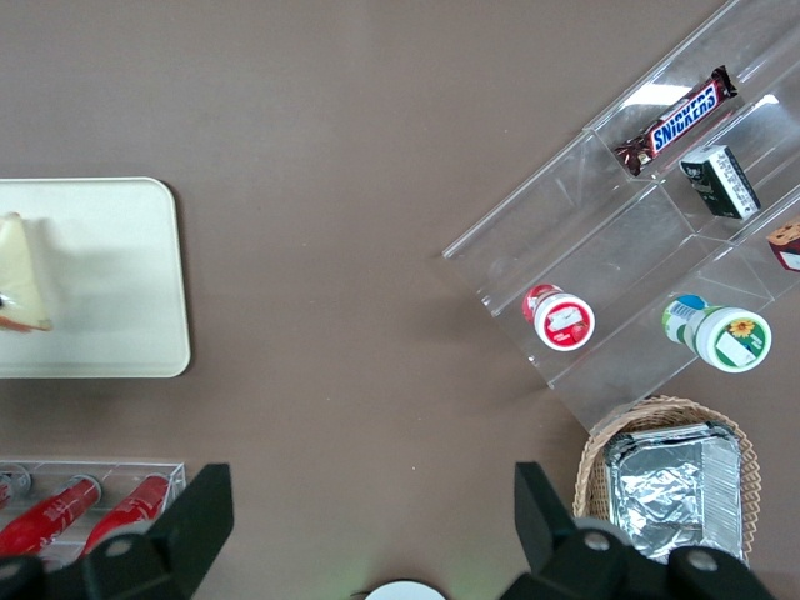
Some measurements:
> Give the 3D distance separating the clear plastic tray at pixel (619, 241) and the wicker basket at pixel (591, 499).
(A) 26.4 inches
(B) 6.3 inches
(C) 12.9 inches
C
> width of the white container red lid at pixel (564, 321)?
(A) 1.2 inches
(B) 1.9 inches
B
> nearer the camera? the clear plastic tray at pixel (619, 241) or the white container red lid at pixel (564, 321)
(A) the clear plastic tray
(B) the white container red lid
B
